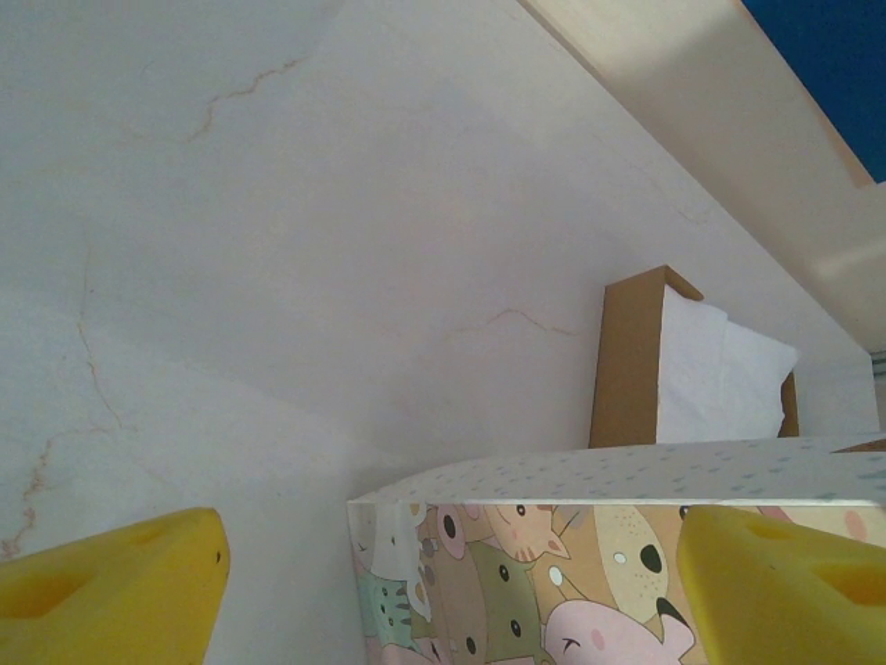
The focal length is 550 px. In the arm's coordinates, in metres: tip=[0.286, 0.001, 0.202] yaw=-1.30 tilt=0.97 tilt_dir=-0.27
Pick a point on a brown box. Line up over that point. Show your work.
Brown box: at (626, 394)
Where the gripper would land: (192, 527)
Error right in the image ≈ 0.274 m
Error up in the image ≈ 0.089 m
Image right, in the arm's axes = (cos(yaw), sin(yaw)) = (cos(-1.30), sin(-1.30)) = (0.267, -0.964)
Image up, in the arm's axes = (-sin(yaw), cos(yaw)) = (0.964, 0.267)
Move = error right × image right + error up × image up = 0.274 × (0.267, -0.964) + 0.089 × (0.964, 0.267) = (0.159, -0.240) m
Goal = tip + move = (0.286, 0.001) + (0.159, -0.240) = (0.445, -0.239) m
Length of the move = √(0.159² + (-0.240)²) = 0.288 m
Lined up to begin with (within 0.02 m)? 0.288 ≥ 0.02, so no
